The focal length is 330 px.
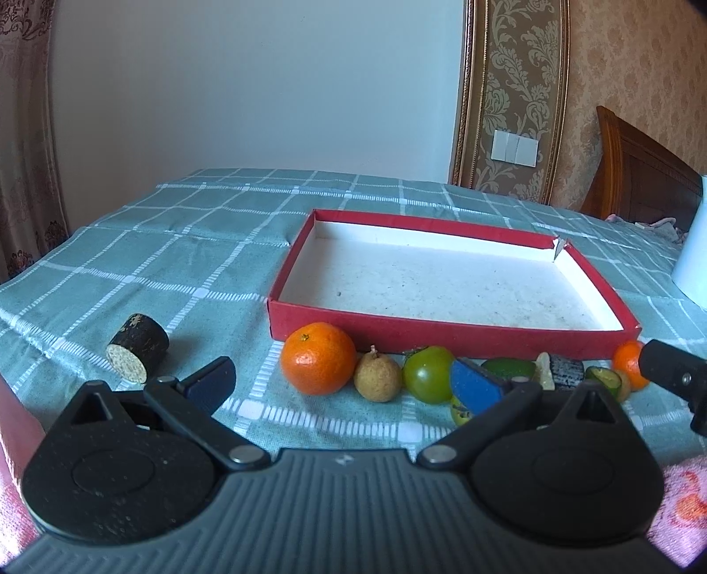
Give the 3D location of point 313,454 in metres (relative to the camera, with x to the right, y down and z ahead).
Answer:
(-0.006, 0.035, 0.059)

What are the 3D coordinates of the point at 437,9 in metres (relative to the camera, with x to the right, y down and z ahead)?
(0.251, -0.721, 0.630)

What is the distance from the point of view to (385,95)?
0.76 metres

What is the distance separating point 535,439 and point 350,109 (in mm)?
861

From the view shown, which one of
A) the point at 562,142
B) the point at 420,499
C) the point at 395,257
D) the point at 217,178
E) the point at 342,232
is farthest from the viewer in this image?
the point at 562,142

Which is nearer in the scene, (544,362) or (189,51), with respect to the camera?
(544,362)

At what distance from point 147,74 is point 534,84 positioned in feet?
3.56

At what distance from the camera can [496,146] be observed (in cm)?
79.6

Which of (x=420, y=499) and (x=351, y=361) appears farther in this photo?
(x=351, y=361)

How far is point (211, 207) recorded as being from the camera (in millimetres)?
446

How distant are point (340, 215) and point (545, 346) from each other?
0.24 metres

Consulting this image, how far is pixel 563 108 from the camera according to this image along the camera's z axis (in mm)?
750

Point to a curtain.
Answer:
(22, 133)

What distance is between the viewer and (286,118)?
77.3 centimetres

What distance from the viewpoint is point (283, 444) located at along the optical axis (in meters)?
0.15

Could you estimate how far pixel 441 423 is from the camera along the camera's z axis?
0.545 ft

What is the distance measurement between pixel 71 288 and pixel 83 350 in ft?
0.37

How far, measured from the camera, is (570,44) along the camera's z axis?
2.094 ft
